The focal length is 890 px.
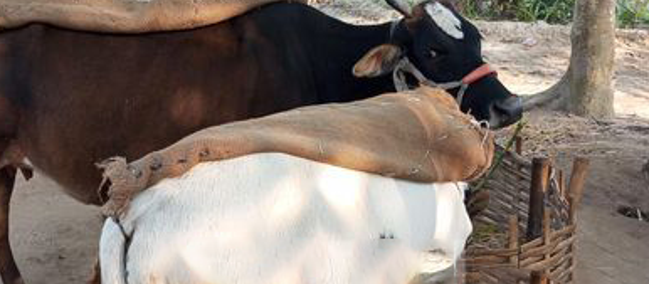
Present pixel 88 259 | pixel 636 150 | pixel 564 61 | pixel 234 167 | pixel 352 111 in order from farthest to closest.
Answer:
pixel 564 61, pixel 636 150, pixel 88 259, pixel 352 111, pixel 234 167

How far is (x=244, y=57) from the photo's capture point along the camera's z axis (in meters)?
4.04

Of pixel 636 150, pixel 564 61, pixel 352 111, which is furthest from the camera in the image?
pixel 564 61

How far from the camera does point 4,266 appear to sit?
4.32 meters

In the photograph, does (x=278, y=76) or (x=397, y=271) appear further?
(x=278, y=76)

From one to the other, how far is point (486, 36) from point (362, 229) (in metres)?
8.95

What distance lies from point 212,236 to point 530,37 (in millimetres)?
9456

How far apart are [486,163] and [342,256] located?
0.95 meters

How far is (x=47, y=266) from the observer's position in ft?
15.9

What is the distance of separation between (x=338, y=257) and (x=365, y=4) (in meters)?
10.3

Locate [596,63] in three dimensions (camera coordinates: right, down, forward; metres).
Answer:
(2.20, -0.64, 7.48)

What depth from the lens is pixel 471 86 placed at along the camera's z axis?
4.07 metres

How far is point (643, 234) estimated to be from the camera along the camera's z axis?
551cm

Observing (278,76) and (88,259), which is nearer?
(278,76)

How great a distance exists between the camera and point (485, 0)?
44.5 ft

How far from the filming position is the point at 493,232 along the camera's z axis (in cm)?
378

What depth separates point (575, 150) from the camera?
6.66 meters

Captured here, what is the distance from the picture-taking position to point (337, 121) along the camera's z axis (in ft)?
8.75

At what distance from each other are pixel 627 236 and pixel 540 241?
8.16 feet

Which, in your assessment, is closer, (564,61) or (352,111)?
(352,111)

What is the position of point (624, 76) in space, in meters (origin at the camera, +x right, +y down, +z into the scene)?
(3.11, -0.68, 9.59)

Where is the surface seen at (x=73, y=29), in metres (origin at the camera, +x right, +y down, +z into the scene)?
(-1.12, -0.50, 3.94)

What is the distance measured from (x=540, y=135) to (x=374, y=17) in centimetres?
491
